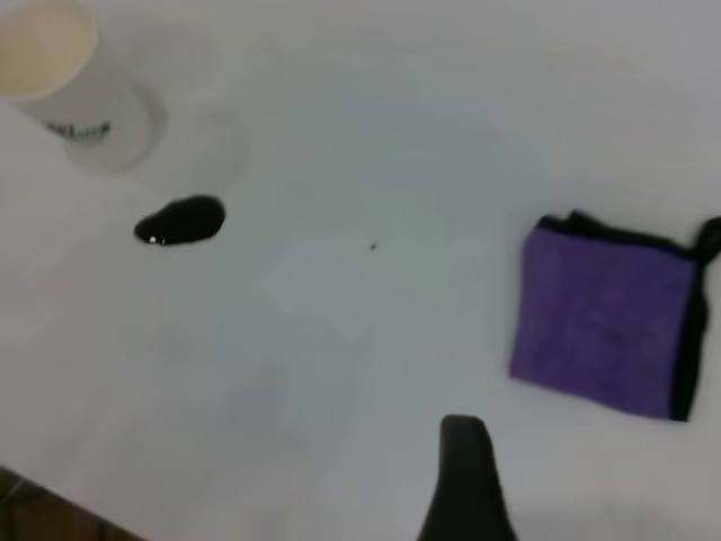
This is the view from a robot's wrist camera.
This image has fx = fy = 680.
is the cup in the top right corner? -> no, it's in the top left
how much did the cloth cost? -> can't tell from the photo
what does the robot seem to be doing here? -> it looks like it's about to wipe up a dark spill on a white surface with a cloth.
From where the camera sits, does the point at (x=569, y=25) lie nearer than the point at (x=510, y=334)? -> no
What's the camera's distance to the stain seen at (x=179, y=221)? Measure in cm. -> 53.0
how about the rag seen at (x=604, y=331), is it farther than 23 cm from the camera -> yes
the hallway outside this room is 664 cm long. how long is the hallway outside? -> the hallway is 664 cm long.
